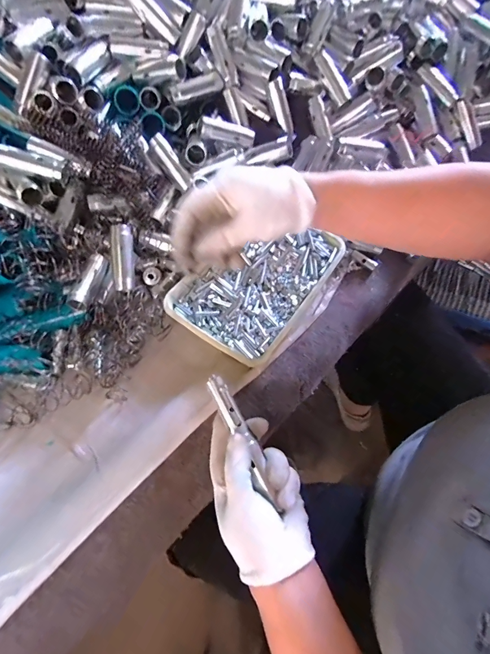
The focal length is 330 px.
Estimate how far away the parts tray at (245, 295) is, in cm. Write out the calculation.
Opposite edges: (320, 231), (225, 354)
True size ~ 19.0 cm
Apparent size = sqrt((320 - 225)**2 + (354 - 231)**2) = 155 px
Distance from the camera = focal length * true size / apparent size = 330 * 19.0 / 155 = 40.5 cm
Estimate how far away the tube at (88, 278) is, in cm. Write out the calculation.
Opposite edges: (104, 256), (75, 308)
True size ~ 6.5 cm
Apparent size = sqrt((104 - 75)**2 + (308 - 256)**2) = 60 px
Distance from the camera = focal length * true size / apparent size = 330 * 6.5 / 60 = 35.8 cm
